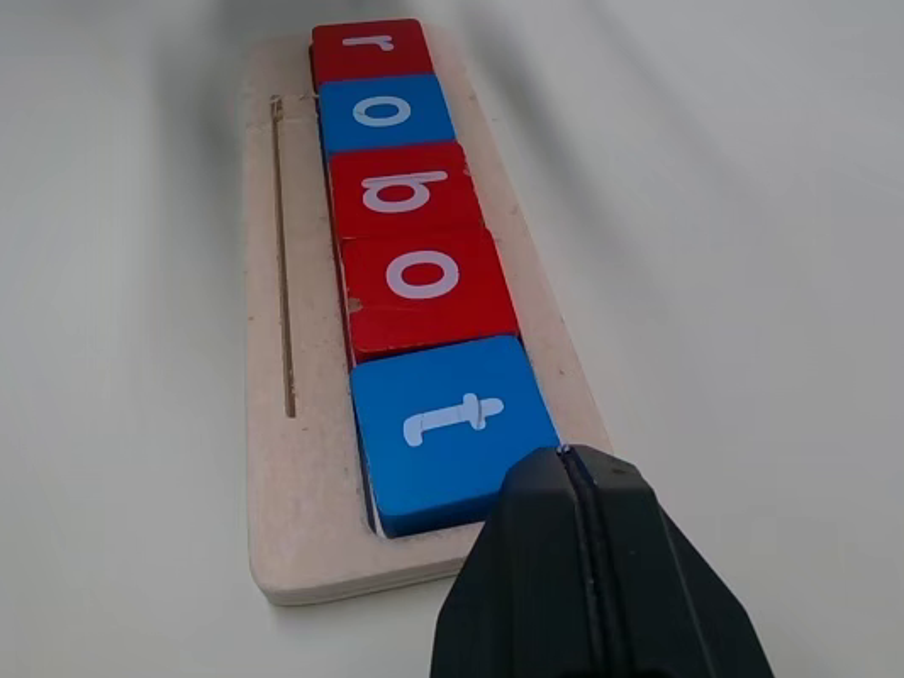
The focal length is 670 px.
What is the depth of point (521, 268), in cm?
14.8
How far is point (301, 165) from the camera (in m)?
0.165
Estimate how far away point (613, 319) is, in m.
0.153
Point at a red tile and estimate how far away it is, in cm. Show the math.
Pixel: (421, 288)
Endpoints: (349, 302), (502, 275)
Span in pixels = sqrt((502 - 349)^2 + (302 - 275)^2) = 155 px
Actual span ≈ 3.1 cm
Depth = focal length * actual span / span in pixels = 670 * 3.1 / 155 = 13.4 cm
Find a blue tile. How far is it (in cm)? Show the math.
Pixel: (440, 466)
Endpoints: (364, 453), (547, 415)
Span in pixels = sqrt((547 - 364)^2 + (453 - 415)^2) = 187 px
Actual span ≈ 3.1 cm
Depth = focal length * actual span / span in pixels = 670 * 3.1 / 187 = 11.1 cm
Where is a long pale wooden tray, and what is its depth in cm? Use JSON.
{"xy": [314, 550], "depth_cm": 10.8}
